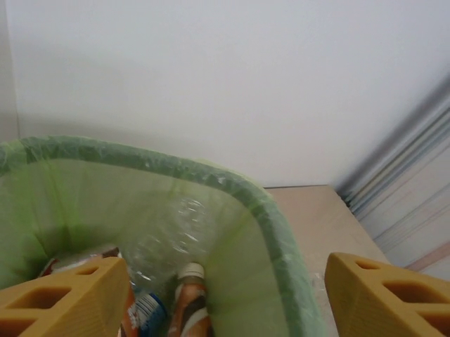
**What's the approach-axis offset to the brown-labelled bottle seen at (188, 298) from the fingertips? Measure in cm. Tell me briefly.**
13 cm.

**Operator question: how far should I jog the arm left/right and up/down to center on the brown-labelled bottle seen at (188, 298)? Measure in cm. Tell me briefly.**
Jog 4 cm left and 19 cm down.

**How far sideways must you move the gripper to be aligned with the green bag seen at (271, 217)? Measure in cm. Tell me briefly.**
It's 4 cm right.

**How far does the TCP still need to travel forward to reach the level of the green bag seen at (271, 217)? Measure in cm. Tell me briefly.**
The green bag seen at (271, 217) is 14 cm ahead.

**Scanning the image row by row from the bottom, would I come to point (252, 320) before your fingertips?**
Yes.

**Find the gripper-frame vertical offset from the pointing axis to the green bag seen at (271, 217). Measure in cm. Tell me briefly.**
You'd move 8 cm down.

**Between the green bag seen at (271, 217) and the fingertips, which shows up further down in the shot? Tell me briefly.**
In the shot, the fingertips appear further down.

